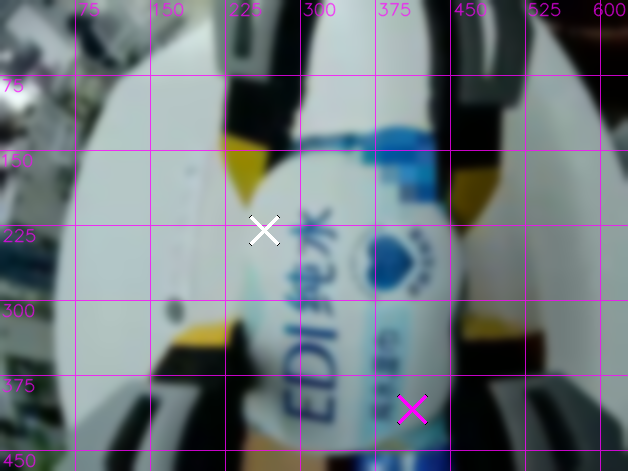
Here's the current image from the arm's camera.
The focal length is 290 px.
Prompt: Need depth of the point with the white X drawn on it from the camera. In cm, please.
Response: 10.1 cm.

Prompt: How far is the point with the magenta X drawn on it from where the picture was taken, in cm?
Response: 7.7 cm.

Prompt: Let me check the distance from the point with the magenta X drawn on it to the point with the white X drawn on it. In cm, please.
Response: 7.8 cm.

